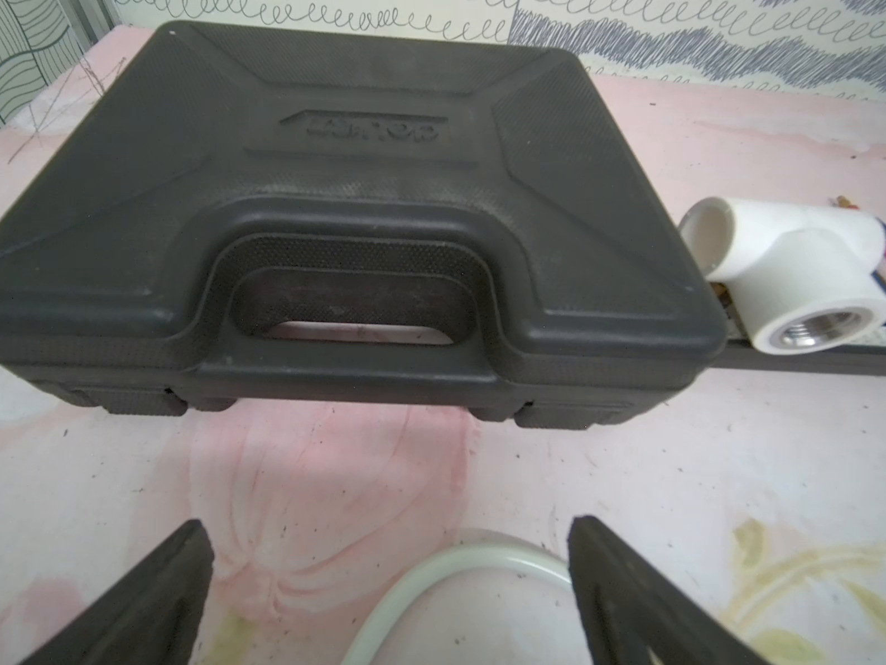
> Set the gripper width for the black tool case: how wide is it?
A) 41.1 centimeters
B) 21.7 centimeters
B
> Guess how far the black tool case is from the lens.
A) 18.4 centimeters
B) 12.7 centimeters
B
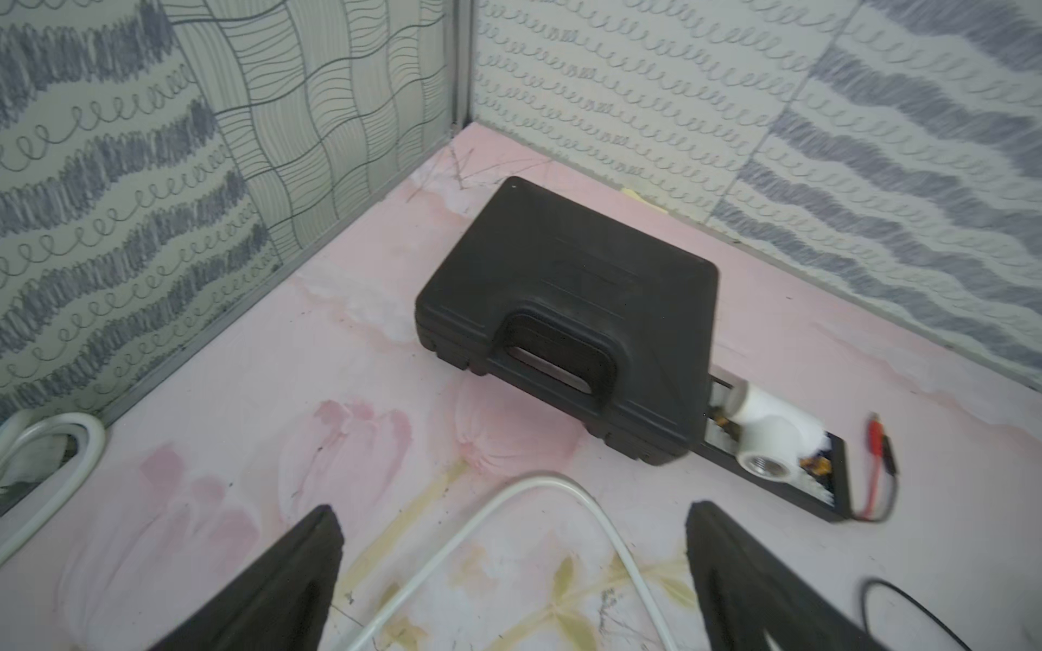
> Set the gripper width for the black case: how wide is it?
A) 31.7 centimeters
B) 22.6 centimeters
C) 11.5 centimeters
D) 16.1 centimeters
B
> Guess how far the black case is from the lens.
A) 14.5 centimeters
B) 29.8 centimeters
B
